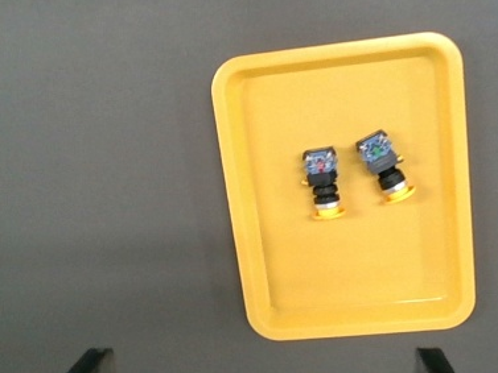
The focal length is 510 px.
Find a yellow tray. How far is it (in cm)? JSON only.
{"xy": [381, 269], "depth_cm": 61.3}
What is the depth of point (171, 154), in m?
0.609
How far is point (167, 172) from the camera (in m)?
0.614
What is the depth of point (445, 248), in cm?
59.8
